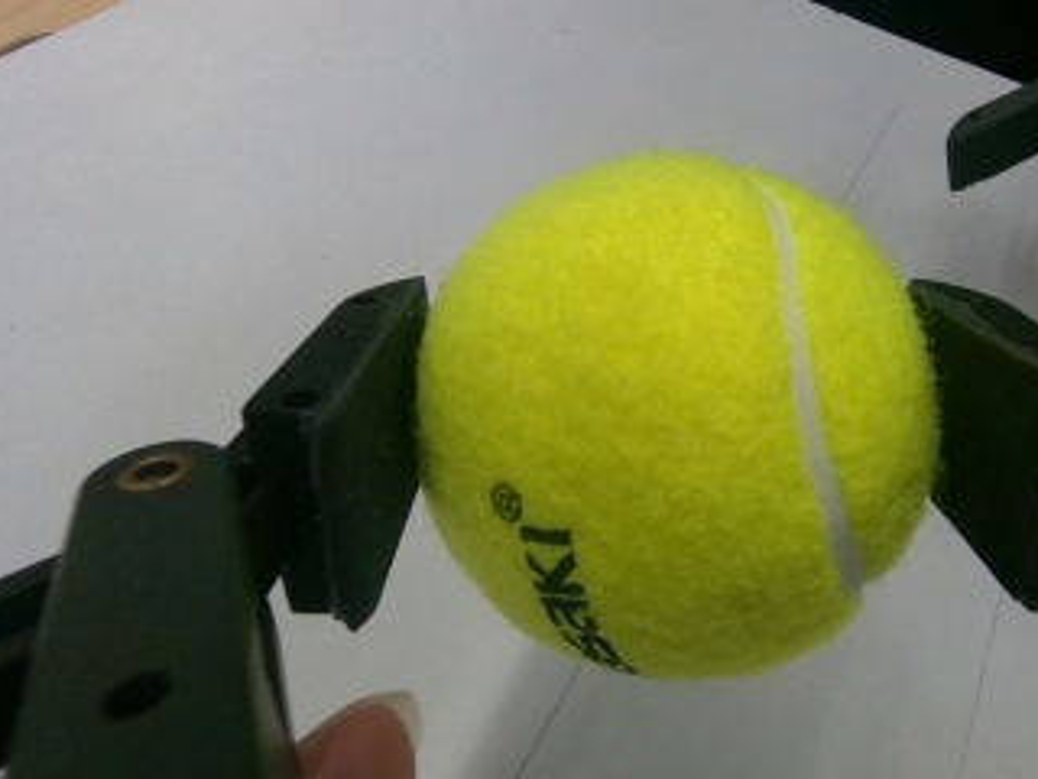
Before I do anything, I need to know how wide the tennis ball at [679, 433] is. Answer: A grasp on the tennis ball at [679, 433] requires a jaw opening of about 6 cm.
